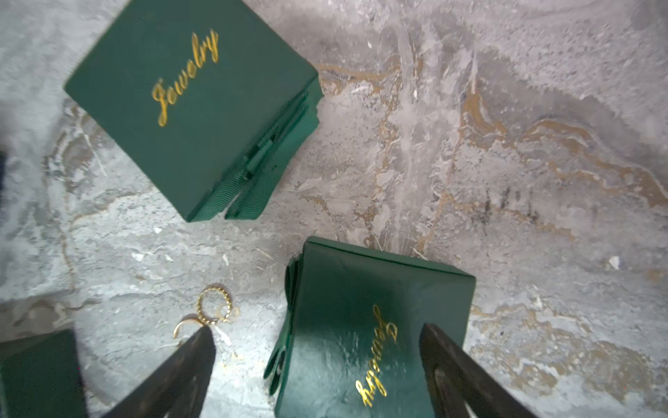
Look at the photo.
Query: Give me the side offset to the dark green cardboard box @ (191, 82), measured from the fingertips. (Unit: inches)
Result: left 2.4 in
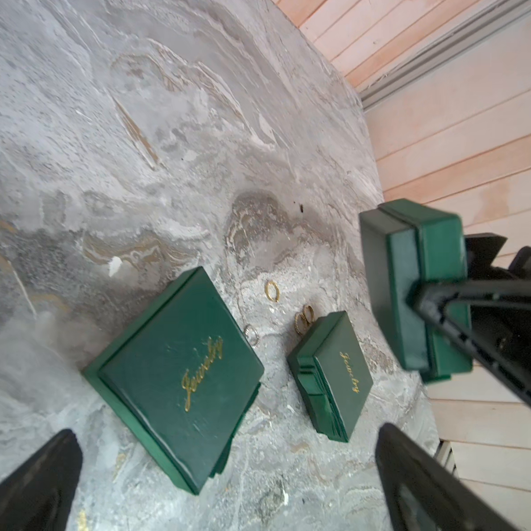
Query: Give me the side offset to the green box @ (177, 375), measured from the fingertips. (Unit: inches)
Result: left 1.0 in
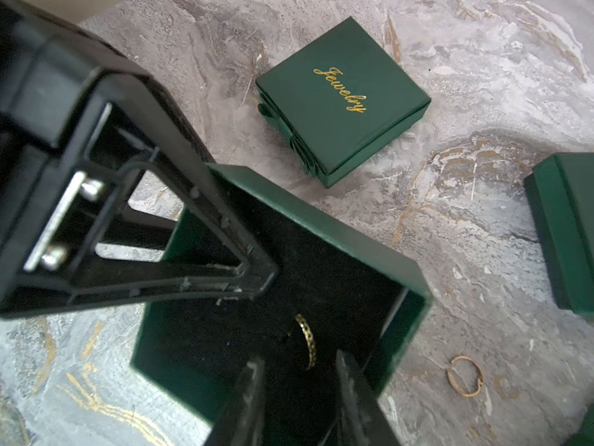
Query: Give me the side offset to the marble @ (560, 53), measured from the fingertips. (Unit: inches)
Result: right 8.2 in
